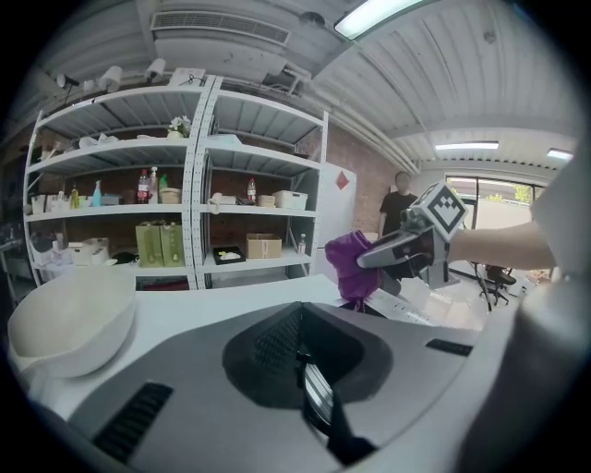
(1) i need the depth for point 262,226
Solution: ~1.65 metres
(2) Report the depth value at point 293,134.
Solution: ~1.33 metres
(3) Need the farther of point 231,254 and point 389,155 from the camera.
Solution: point 389,155
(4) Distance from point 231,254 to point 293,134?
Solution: ~1.38 metres
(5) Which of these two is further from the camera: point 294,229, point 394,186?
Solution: point 394,186
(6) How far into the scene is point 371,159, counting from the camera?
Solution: ~2.48 metres
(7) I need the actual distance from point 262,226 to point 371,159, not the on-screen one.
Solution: ~2.59 metres
